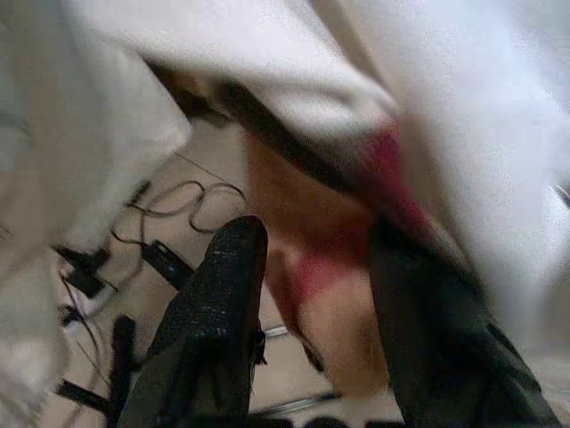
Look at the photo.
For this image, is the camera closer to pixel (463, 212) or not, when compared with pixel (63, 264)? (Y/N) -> Y
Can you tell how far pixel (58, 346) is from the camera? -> About 467 millimetres from the camera.
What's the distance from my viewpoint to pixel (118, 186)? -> Maybe 480 millimetres.
